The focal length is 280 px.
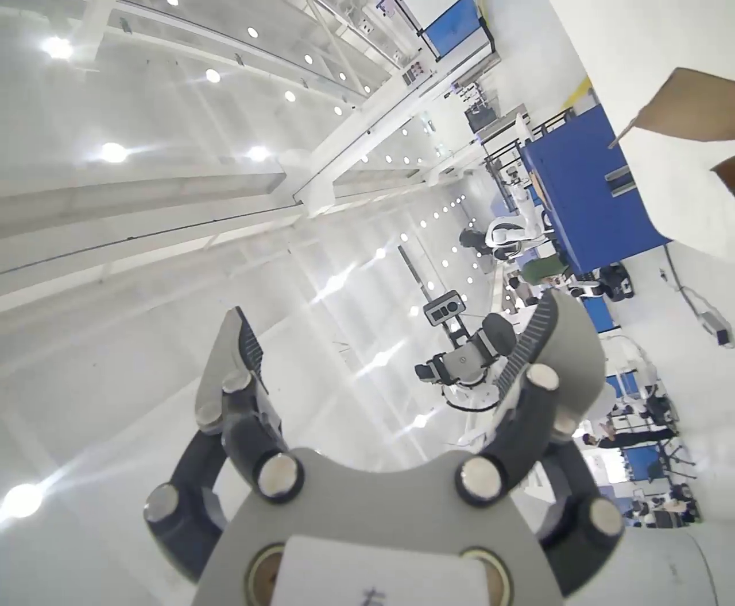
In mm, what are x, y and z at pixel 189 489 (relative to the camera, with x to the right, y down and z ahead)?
(-49, 52, 66)

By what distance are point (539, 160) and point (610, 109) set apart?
0.61 metres

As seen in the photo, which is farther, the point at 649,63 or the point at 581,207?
the point at 581,207

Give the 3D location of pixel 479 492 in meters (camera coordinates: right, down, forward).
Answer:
(0.020, 0.040, 0.053)

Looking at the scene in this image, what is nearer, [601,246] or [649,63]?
[649,63]

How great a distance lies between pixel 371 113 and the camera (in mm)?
4361

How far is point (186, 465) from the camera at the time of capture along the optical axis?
0.234 ft

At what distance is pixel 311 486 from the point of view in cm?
5.5

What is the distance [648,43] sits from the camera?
0.33 metres

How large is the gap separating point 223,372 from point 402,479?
0.06m

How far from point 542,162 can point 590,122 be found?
19.7 centimetres

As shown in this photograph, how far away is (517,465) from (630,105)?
68.7cm

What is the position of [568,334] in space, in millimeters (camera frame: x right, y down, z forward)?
(54, 13, 78)

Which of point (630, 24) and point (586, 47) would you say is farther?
point (586, 47)

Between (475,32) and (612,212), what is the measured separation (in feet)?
15.09

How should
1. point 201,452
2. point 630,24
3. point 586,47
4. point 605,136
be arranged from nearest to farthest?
1. point 201,452
2. point 630,24
3. point 586,47
4. point 605,136

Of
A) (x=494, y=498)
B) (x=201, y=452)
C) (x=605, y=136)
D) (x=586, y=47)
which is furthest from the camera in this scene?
(x=605, y=136)

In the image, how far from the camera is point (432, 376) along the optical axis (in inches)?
15.94

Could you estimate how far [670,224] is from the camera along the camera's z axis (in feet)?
1.63

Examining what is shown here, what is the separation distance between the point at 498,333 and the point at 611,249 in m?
1.11

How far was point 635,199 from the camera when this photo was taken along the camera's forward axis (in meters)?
1.01

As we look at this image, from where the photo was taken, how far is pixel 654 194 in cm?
51.7

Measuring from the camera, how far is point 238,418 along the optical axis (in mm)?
74
